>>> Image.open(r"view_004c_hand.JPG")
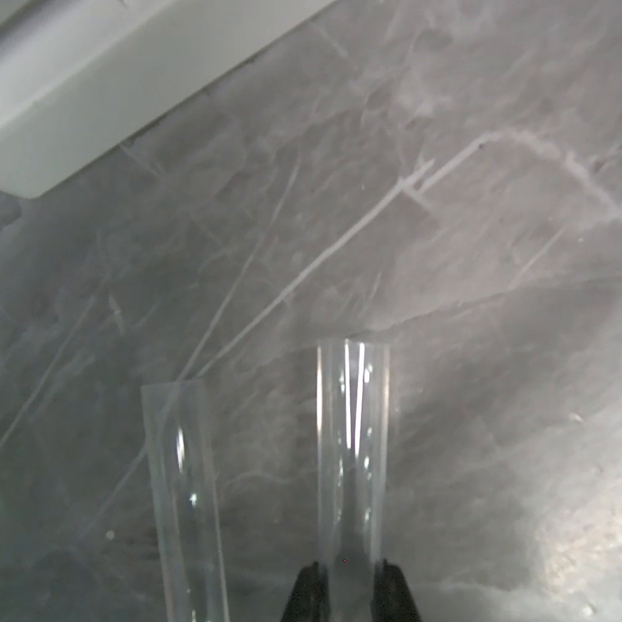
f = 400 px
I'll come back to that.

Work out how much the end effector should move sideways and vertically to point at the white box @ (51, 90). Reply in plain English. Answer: To face the white box @ (51, 90) head-on, the hand should translate 71mm to the left and 98mm up.
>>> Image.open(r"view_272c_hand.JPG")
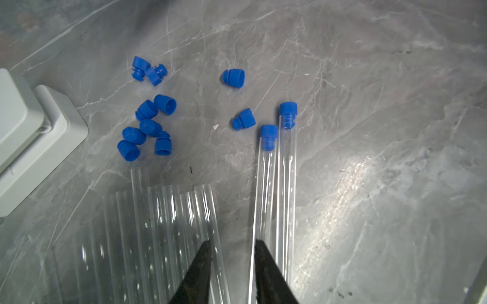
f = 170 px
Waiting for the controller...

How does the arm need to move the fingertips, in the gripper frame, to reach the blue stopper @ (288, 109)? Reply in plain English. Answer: In the end effector's own frame, reaching the blue stopper @ (288, 109) takes a move of 46mm to the right, 53mm up and 87mm forward.
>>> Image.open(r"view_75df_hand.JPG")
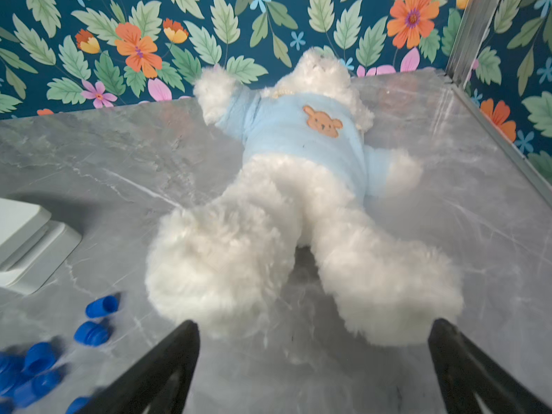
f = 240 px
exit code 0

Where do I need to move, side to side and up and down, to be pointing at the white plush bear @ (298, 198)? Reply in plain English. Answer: Lining the jaws up with the white plush bear @ (298, 198) requires a translation of 7mm to the left and 12mm up.
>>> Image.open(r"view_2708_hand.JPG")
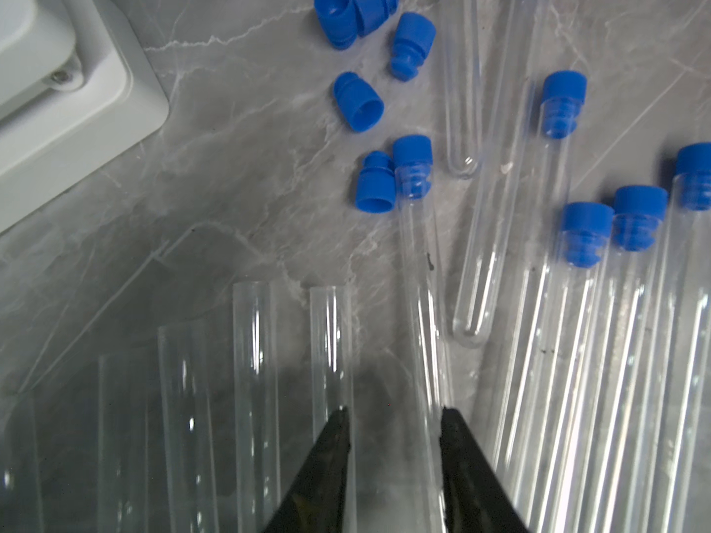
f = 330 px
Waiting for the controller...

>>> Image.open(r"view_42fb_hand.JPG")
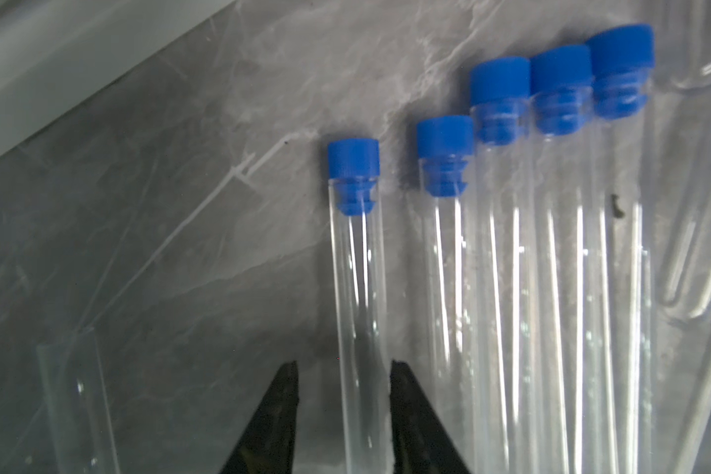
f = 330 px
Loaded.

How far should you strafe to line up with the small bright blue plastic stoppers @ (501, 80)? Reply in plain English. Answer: The lateral move that lines the hand up with the small bright blue plastic stoppers @ (501, 80) is 41mm to the right.
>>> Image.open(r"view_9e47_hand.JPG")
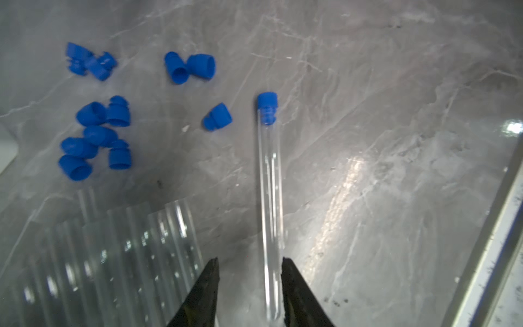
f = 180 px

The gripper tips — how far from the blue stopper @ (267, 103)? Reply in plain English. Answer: Distance from the fingertips to the blue stopper @ (267, 103): 102mm.
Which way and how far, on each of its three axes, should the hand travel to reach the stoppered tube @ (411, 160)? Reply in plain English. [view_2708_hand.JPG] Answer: Using the gripper's own axes, the move from the fingertips to the stoppered tube @ (411, 160) is 4mm to the right, 56mm up and 61mm forward.
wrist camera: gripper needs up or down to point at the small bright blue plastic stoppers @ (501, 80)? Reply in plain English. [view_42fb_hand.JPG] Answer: For the jaws to point directly at the small bright blue plastic stoppers @ (501, 80), the camera frame direction is up.
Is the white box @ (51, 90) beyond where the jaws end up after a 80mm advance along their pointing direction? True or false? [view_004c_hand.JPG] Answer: False.
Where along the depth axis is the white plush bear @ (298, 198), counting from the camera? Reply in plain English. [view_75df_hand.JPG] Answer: Looking through the camera, the white plush bear @ (298, 198) is about 170mm away.
